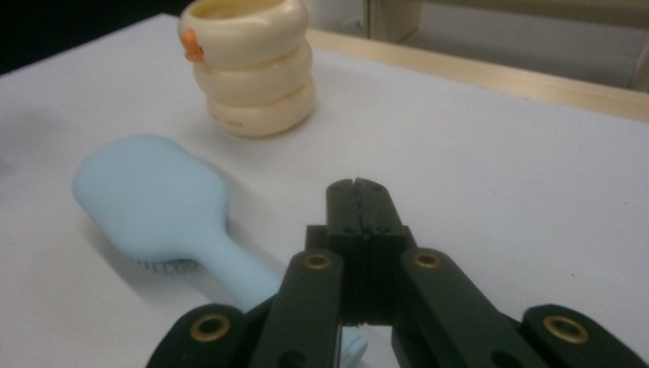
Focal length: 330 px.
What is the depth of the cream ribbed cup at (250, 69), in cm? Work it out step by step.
Physical size: about 9.3 cm
Opposite edges: (193, 69), (309, 69)
Apparent size = 309 - 193 = 116 px
Distance from the camera = focal length * physical size / apparent size = 330 * 9.3 / 116 = 26.5 cm
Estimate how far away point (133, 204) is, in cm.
19.7
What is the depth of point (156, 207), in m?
0.193
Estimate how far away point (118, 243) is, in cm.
18.6
